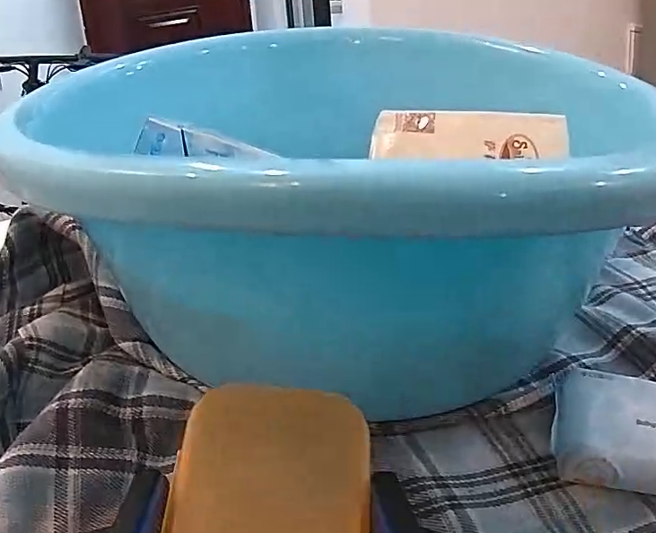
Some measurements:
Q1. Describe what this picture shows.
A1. A large blue basin holding a couple of packages sits on plaid fabric, with a pale blue pack to its right and an orange-yellow object held in the gripper in front.

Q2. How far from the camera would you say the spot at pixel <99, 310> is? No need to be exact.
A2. approx. 0.25 meters

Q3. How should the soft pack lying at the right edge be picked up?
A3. Grip it gently, without crushing it

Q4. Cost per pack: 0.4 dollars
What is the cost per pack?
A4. 0.4 dollars

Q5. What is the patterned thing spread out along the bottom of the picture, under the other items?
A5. A plaid cloth

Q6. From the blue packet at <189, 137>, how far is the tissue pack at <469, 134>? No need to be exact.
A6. approx. 0.10 meters

